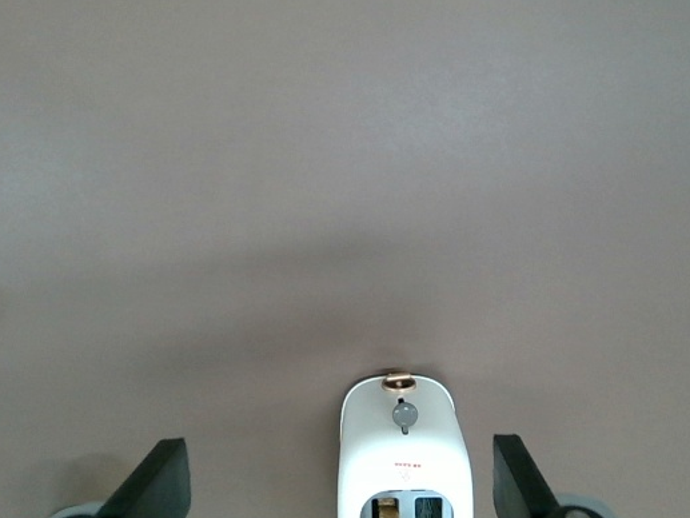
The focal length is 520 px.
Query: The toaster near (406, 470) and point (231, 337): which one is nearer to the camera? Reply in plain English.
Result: It looks like the toaster near (406, 470) is nearer.
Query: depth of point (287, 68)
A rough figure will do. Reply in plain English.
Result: Its depth is about 23 inches.
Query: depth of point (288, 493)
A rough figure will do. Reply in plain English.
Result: Approximately 26 inches.
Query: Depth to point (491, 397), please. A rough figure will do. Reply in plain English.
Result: I'd estimate 25 inches.
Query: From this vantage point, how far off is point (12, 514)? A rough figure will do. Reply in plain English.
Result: Depth: 28 inches.
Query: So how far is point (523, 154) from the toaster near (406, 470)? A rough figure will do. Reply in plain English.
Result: ~14 inches
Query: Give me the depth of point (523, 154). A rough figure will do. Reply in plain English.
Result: Point (523, 154) sits about 22 inches away.
